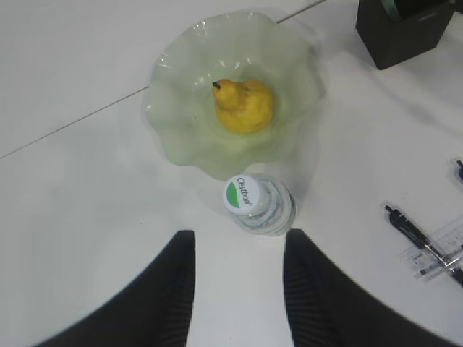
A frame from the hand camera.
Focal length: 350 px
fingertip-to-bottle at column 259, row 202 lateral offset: Right by 0.02 m
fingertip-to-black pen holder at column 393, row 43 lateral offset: Right by 0.17 m
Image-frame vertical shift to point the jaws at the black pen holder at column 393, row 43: Up
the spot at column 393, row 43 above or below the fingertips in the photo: Above
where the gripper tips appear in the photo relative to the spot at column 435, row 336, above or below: Above
